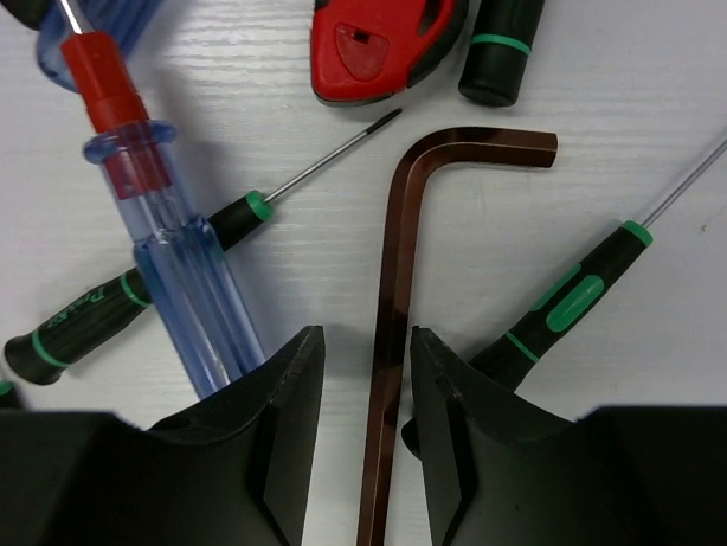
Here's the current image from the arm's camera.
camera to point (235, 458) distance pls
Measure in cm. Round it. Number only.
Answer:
6
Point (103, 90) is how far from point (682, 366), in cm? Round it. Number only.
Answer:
19
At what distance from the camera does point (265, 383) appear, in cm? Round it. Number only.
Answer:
10
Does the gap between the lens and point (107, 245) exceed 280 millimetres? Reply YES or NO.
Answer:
NO
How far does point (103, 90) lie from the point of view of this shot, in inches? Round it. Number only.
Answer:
5
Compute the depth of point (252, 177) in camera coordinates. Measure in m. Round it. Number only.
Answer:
0.14
